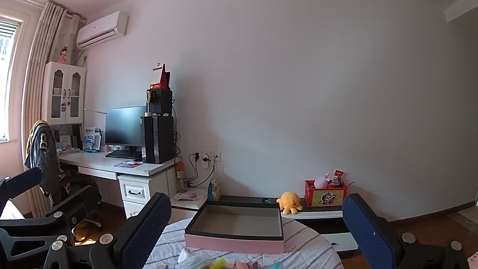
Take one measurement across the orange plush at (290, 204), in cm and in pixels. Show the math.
Actual span: about 18.0 cm
Edges: (284, 192), (295, 214)
Apparent span = sqrt((295 - 284)^2 + (214 - 192)^2) = 25 px
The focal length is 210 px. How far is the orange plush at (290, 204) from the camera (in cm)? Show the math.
Distance = focal length * actual span / apparent span = 210 * 18.0 / 25 = 151.2 cm
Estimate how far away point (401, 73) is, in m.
1.56
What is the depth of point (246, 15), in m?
1.65
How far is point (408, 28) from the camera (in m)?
1.51
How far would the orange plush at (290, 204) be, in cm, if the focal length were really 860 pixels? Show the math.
Distance = focal length * actual span / apparent span = 860 * 18.0 / 25 = 619.2 cm
